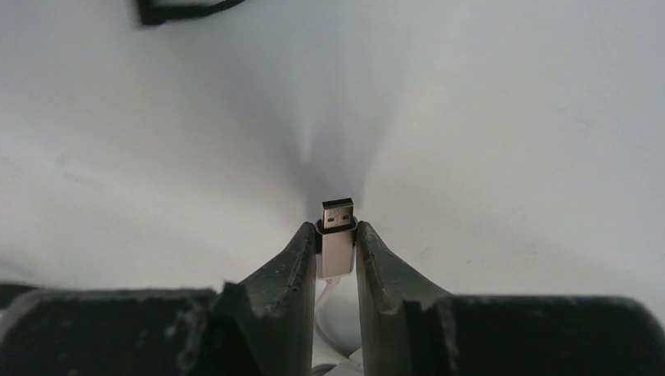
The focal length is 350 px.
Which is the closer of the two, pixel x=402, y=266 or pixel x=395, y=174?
Pixel x=402, y=266
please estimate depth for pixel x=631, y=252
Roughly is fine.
~14 cm
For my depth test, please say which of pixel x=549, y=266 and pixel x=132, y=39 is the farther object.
Pixel x=549, y=266
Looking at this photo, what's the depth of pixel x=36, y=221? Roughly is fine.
~23 cm
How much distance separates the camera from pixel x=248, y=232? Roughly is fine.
~18 cm
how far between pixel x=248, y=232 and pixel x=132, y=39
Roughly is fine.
~10 cm
